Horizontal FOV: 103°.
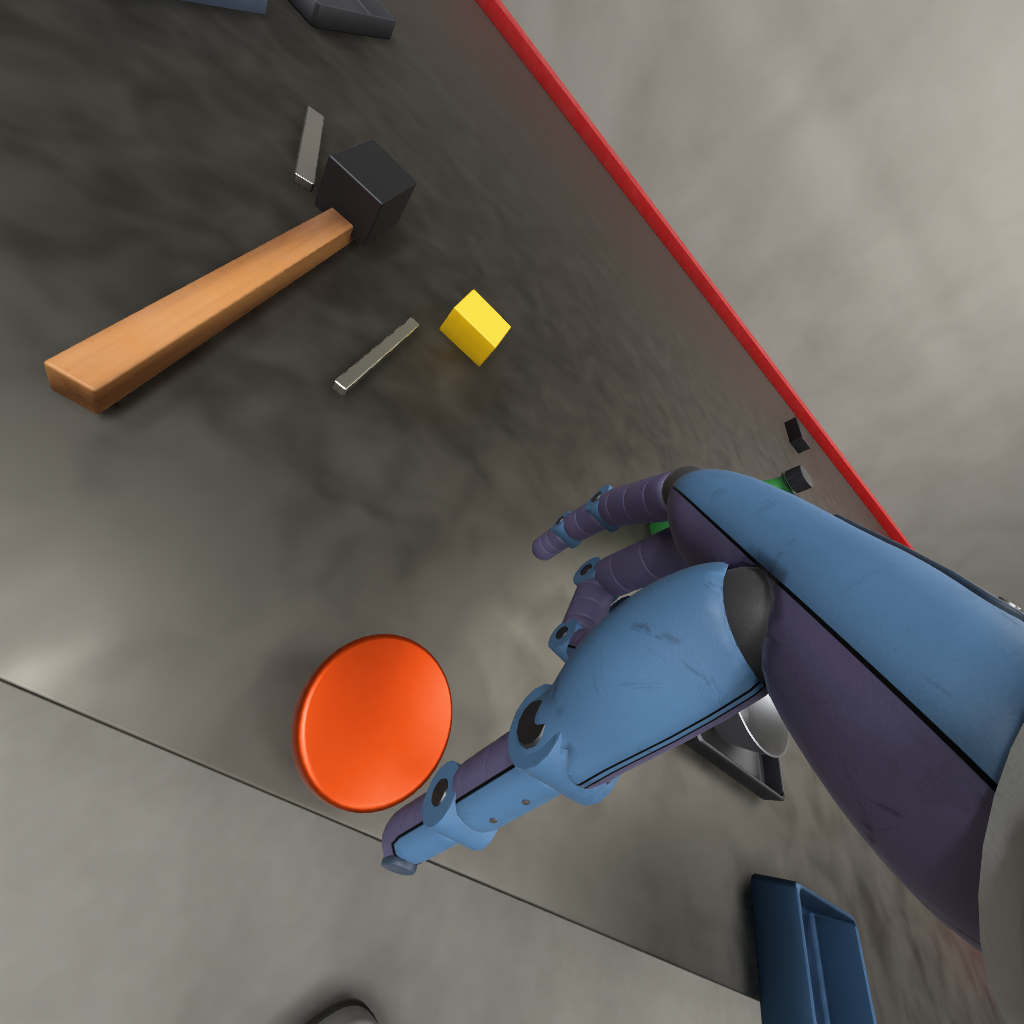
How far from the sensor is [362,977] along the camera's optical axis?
904mm

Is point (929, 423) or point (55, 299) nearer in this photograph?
point (55, 299)

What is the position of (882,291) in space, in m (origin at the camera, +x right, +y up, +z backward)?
(1.962, 1.168, -2.157)

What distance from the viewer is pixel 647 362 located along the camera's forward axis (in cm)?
84.8

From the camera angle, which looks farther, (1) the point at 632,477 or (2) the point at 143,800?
(2) the point at 143,800

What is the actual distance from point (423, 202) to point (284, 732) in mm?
631

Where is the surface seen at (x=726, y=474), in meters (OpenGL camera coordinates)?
(0.059, 0.010, -0.111)

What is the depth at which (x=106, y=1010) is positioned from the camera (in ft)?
2.273

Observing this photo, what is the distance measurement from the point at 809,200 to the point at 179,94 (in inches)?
104.84

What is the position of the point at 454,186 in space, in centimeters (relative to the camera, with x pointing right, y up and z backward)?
(-8.8, 50.1, -62.7)

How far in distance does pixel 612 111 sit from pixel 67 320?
263.9cm

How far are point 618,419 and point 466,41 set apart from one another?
3.479 feet

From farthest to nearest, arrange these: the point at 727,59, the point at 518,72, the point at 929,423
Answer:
1. the point at 929,423
2. the point at 727,59
3. the point at 518,72

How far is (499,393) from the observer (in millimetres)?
483

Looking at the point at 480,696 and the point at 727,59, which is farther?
the point at 727,59

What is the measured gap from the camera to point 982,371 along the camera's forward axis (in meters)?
2.271

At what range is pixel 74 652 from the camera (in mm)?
191

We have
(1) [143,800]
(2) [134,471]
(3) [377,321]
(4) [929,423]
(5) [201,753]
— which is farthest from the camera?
(4) [929,423]

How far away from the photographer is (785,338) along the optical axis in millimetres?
2436

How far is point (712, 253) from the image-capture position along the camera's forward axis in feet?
7.397

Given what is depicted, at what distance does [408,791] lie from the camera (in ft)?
0.723

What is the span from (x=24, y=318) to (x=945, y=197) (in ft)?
10.135

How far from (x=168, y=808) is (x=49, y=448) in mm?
993
